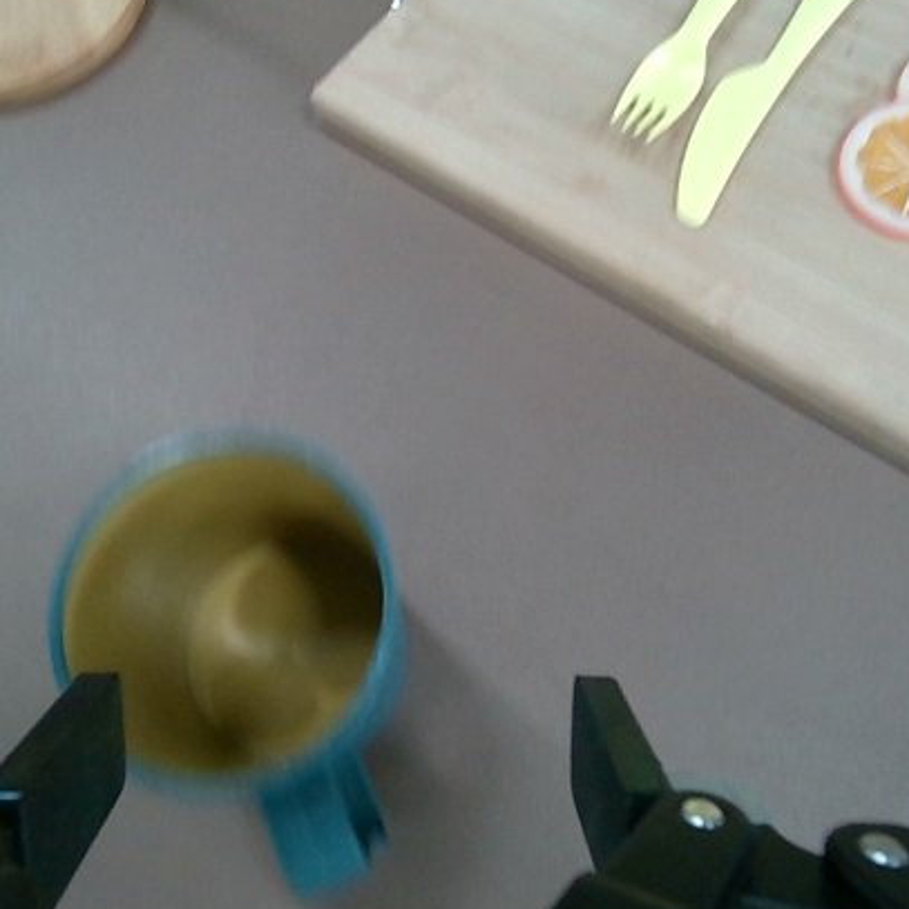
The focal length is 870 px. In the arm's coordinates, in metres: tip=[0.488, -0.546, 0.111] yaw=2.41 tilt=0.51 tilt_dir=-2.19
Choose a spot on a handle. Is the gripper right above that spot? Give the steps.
Handle: pixel (327, 820)
Spot straight below the gripper: (395, 755)
Gap right in the picture ≈ -0.014 m
Gap up in the picture ≈ -0.017 m
Picture right, in the arm's axes = (cos(yaw), sin(yaw)) = (cos(2.41), sin(2.41)) = (-0.744, 0.668)
Picture up, in the arm's axes = (-sin(yaw), cos(yaw)) = (-0.668, -0.744)
Move = gap right × picture right + gap up × picture up = -0.014 × (-0.744, 0.668) + (-0.017) × (-0.668, -0.744) = (0.022, 0.003) m
Target = tip + move = (0.488, -0.546) + (0.022, 0.003) = (0.510, -0.543) m
Length of the move = √(0.022² + 0.003²) = 0.022 m
Lined up (within 0.02 m)? 0.022 ≥ 0.02, so no
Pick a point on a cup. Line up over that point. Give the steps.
Cup: pixel (226, 575)
Spot straight below the gripper: (395, 755)
Gap right in the picture ≈ -0.046 m
Gap up in the picture ≈ 0.049 m
Picture right, in the arm's axes = (cos(yaw), sin(yaw)) = (cos(2.41), sin(2.41)) = (-0.744, 0.668)
Picture up, in the arm's axes = (-sin(yaw), cos(yaw)) = (-0.668, -0.744)
Move = gap right × picture right + gap up × picture up = -0.046 × (-0.744, 0.668) + 0.049 × (-0.668, -0.744) = (0.001, -0.067) m
Target = tip + move = (0.488, -0.546) + (0.001, -0.067) = (0.489, -0.613) m
Length of the move = √(0.001² + (-0.067)²) = 0.067 m
Lined up before moving (within 0.02 m)? 0.067 ≥ 0.02, so no
